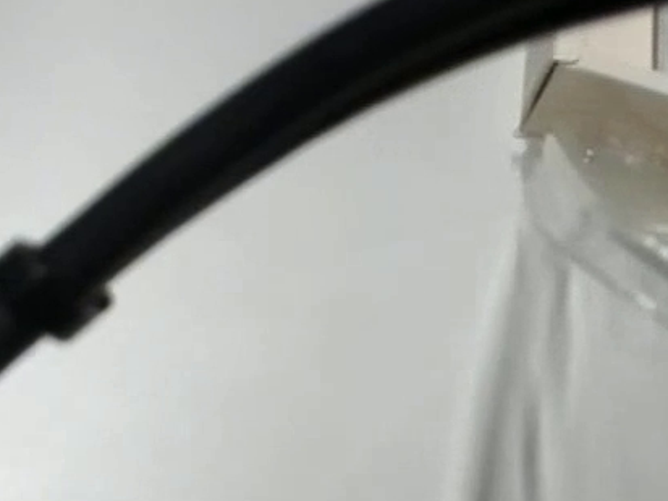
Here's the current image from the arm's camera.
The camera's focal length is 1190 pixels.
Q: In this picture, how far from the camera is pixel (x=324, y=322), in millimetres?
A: 247 millimetres
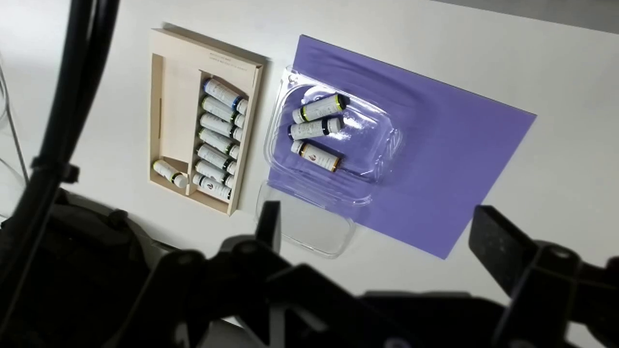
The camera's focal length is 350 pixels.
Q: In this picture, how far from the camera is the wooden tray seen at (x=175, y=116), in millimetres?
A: 613 millimetres
